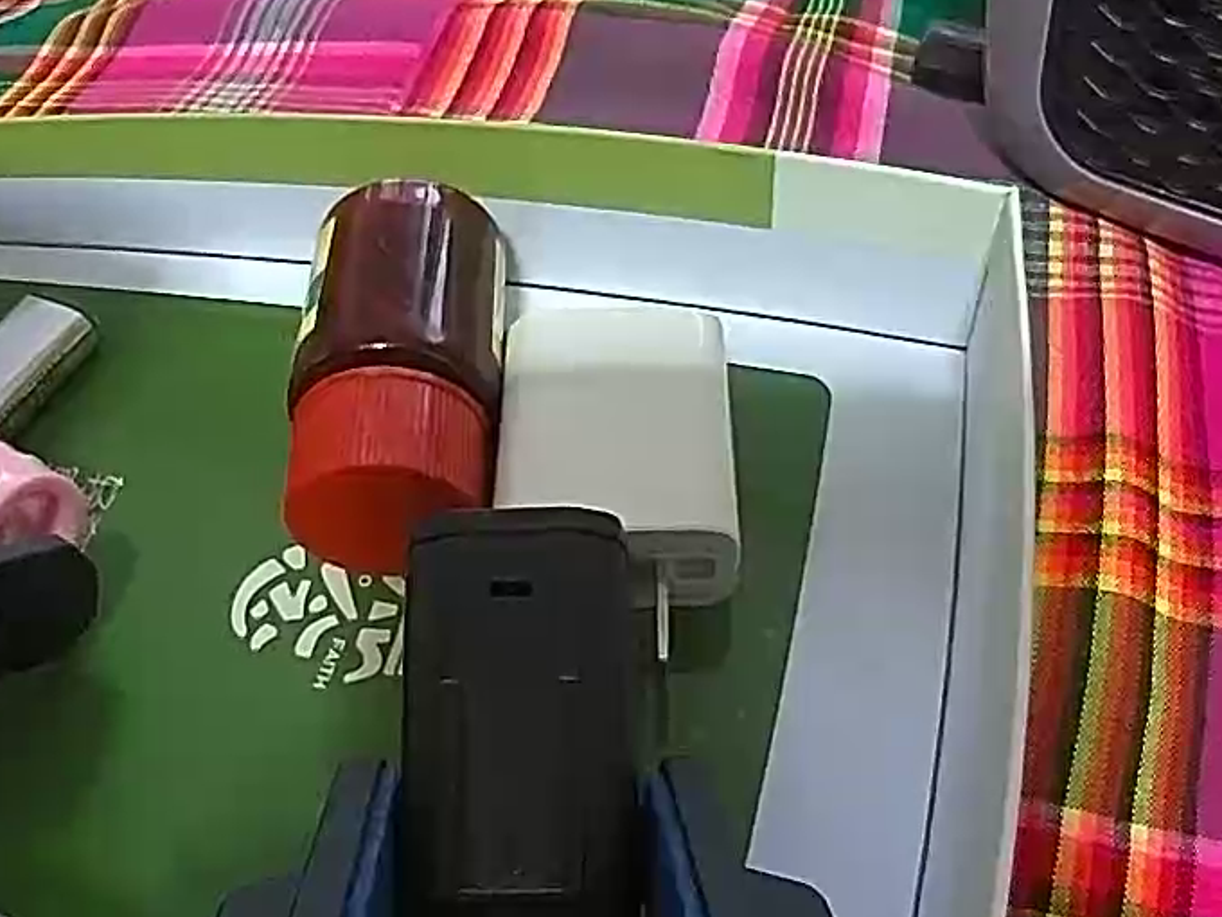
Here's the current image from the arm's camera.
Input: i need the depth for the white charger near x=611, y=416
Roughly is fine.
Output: 15 centimetres
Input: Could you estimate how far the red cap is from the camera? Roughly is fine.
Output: 14 centimetres
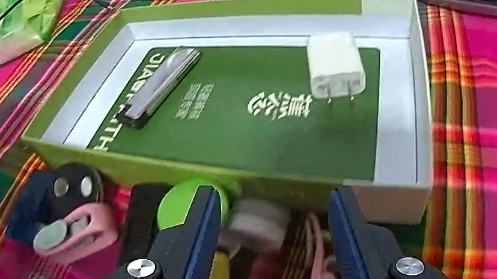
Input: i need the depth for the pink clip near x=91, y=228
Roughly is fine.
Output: 17 centimetres
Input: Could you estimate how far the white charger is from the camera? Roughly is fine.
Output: 22 centimetres
